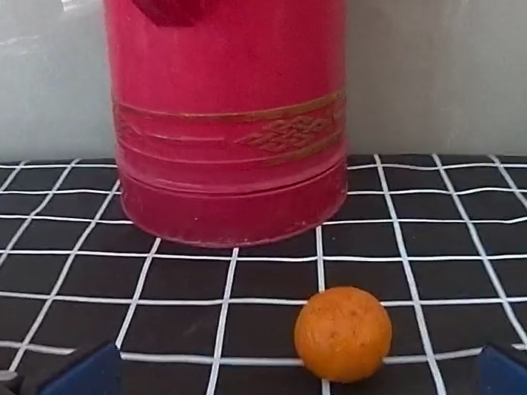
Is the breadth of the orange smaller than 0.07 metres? yes
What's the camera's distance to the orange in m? 0.206
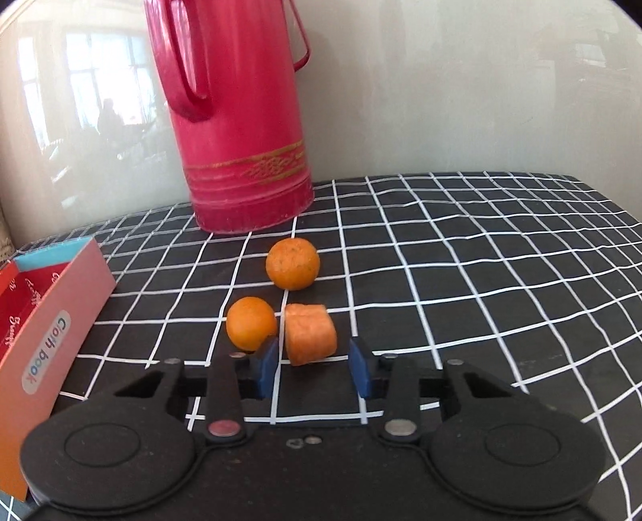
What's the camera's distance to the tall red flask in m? 0.206
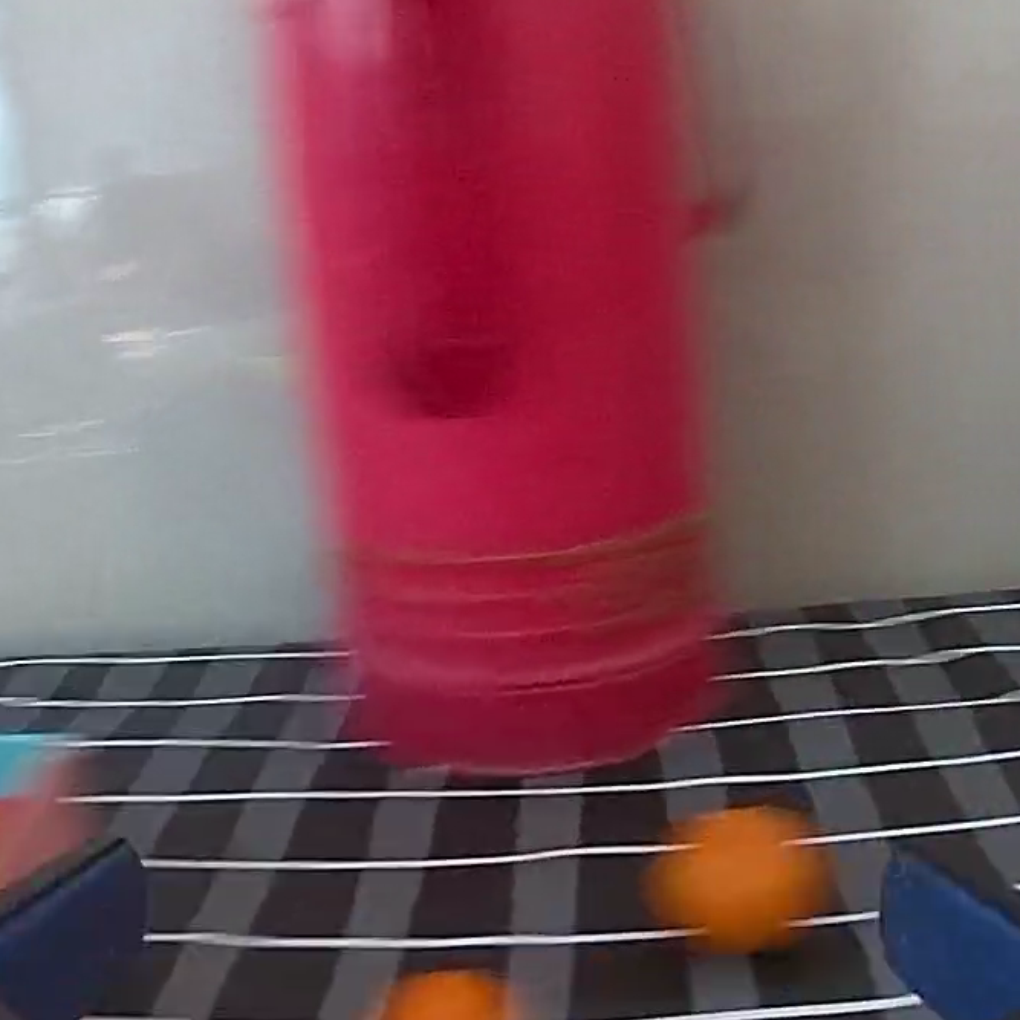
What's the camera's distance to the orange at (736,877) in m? 0.271
